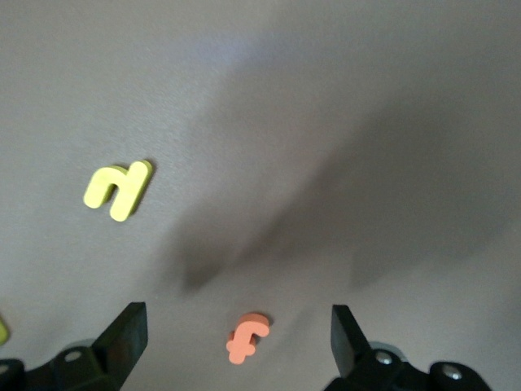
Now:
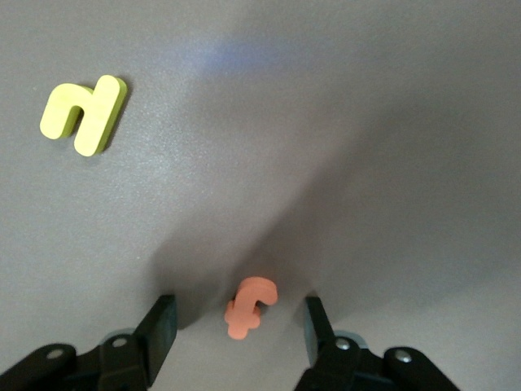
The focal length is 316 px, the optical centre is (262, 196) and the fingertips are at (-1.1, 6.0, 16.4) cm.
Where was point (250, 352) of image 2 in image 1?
[247, 374]
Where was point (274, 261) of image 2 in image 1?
[267, 298]
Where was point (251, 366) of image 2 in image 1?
[248, 385]
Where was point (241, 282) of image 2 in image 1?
[239, 318]
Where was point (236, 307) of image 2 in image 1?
[235, 338]
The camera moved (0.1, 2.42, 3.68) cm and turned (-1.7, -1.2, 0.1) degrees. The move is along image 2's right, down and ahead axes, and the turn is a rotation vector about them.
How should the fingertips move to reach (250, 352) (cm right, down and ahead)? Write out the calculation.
Match in image 1: (247, 374)
Lens distortion: small
With the camera's turn undone = (247, 374) rotated by (1.7, 1.2, -0.1) degrees = (254, 362)
Parallax in y = 362 - 352 = 10 px
Pixels from centre = 362 - 196 = 166 px
Depth = (focal length * move down - pixels from centre * move ahead) / parallax = (316 * 2.42 - 166 * 3.68) / 10 = (764.72 - 610.88) / 10 = 153.84 / 10 = 15.4 cm
Right of the camera = (x - centre x) * depth / focal length = (250 - 262) * 15.4 / 316 = -0.6 cm
Down from the camera = (y - centre y) * depth / focal length = (352 - 196) * 15.4 / 316 = 7.6 cm
From the fingertips = (right, down, depth) - fingertips = (-0.6, 7.6, 15.4) - (-1.1, 6.0, 16.4) = (0.5, 1.6, -1.0) cm
Between the fingers? maybe
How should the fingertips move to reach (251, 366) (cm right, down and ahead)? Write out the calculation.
Match in image 1: (248, 385)
Lens distortion: small
With the camera's turn undone = (248, 385) rotated by (1.7, 1.2, -0.1) degrees = (255, 372)
Parallax in y = 372 - 366 = 6 px, too small to triangulate
Estimated depth ≈ 15.8 cm
Right of the camera = (x - centre x) * depth / focal length = (251 - 262) * 15.8 / 316 = -0.6 cm
Down from the camera = (y - centre y) * depth / focal length = (366 - 196) * 15.8 / 316 = 8.5 cm
From the fingertips = (right, down, depth) - fingertips = (-0.6, 8.5, 15.8) - (-1.1, 6.0, 16.4) = (0.5, 2.5, -0.6) cm
Between the fingers? no
